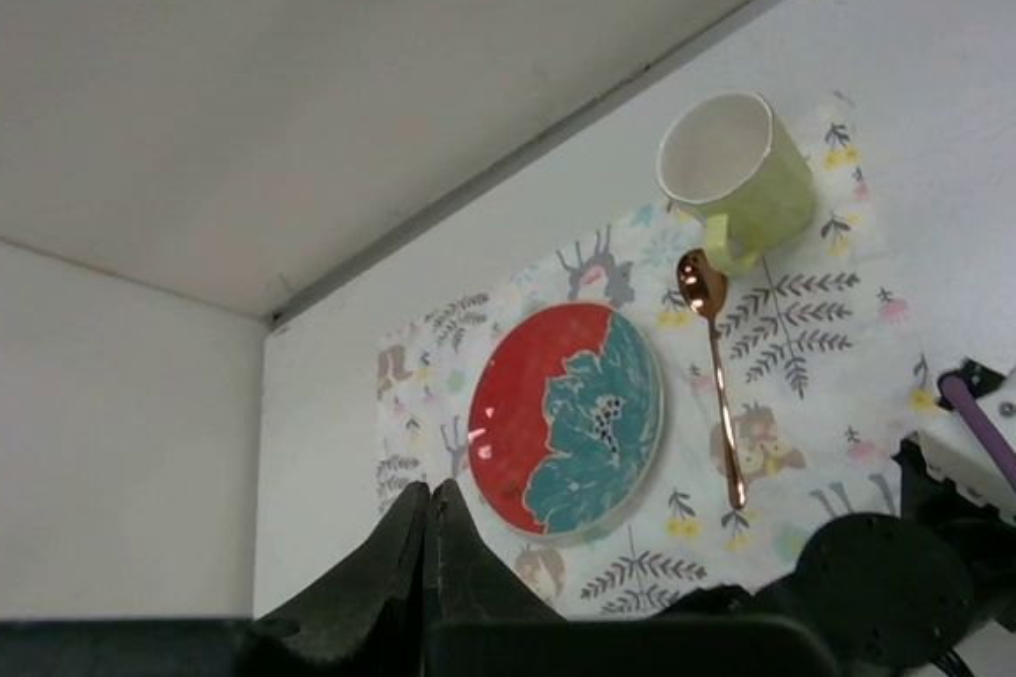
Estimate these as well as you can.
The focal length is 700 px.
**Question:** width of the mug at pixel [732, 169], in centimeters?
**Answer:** About 8.0 cm.

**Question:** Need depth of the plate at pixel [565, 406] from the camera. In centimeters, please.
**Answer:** About 62.9 cm.

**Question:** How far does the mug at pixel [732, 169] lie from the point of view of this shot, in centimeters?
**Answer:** About 49.0 cm.

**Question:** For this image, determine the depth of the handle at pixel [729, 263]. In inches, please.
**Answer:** About 18.3 in.

